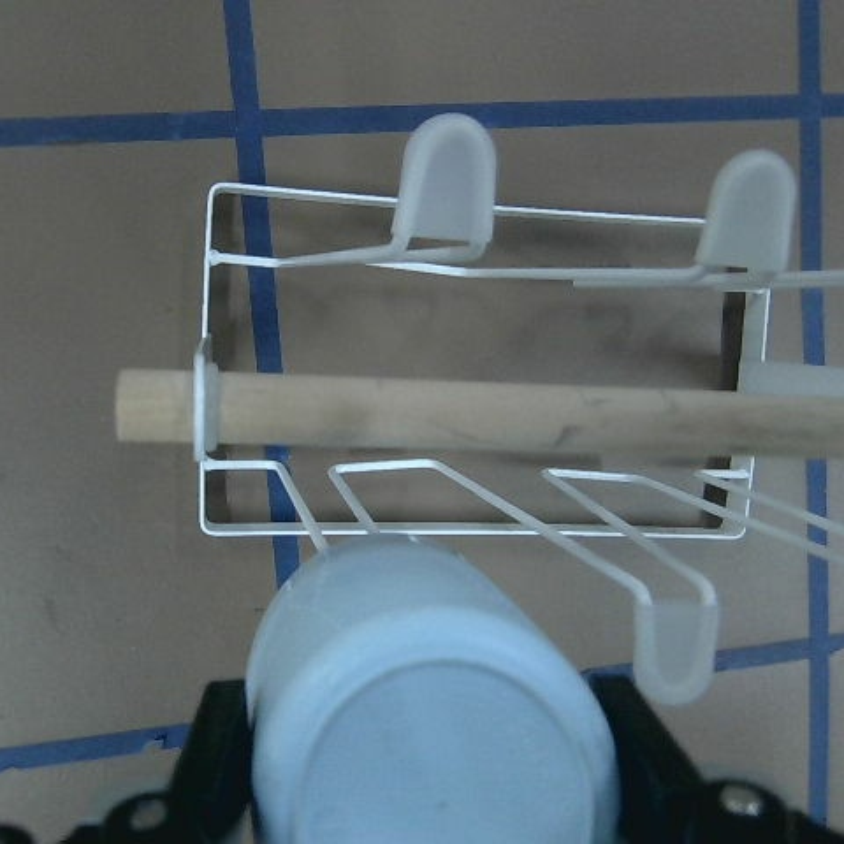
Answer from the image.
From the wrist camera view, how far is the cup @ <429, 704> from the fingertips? approx. 3.8cm
